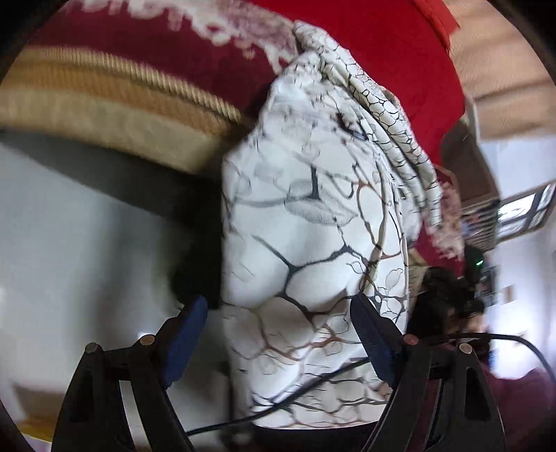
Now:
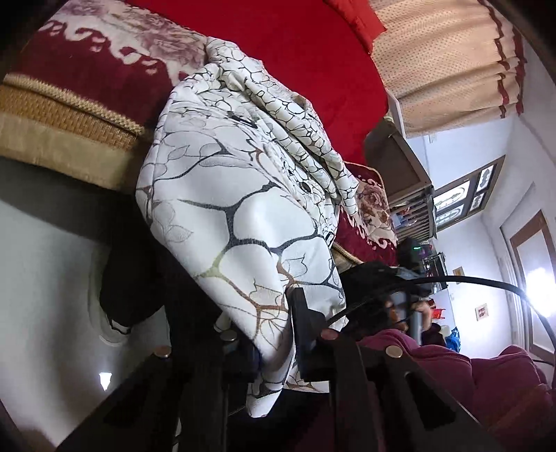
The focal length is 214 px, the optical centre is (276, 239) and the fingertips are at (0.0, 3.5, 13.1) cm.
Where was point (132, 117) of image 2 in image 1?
[232, 104]
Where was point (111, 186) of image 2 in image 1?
[195, 171]
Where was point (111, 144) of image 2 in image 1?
[203, 130]
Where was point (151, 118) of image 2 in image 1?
[252, 106]
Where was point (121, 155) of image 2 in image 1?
[214, 141]
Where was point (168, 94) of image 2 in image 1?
[269, 82]
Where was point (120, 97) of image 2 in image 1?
[214, 81]
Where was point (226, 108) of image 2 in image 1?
[332, 104]
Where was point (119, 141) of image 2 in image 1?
[215, 128]
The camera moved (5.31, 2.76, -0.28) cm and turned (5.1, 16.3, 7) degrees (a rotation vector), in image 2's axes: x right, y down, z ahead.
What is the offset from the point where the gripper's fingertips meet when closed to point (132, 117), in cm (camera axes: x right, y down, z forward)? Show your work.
Match in image 1: (232, 104)
Lens distortion: too large to triangulate
Depth by eye: about 16.9 cm
Right of the camera: about -16.1 cm
Down from the camera: about -13.6 cm
Offset = (right, down, depth) - fingertips = (-16.1, -13.6, 16.9) - (0.0, 3.5, 13.1) = (-16.1, -17.1, 3.8) cm
Would closing now pinch that exact spot? no
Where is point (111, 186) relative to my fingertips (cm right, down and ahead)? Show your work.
Match in image 1: (195, 171)
Lens distortion: too large to triangulate
Depth by eye: about 19.4 cm
Right of the camera: about -19.9 cm
Down from the camera: about -6.4 cm
Offset = (right, down, depth) - fingertips = (-19.9, -6.4, 19.4) - (0.0, 3.5, 13.1) = (-19.9, -9.9, 6.3) cm
Would closing now pinch that exact spot? no
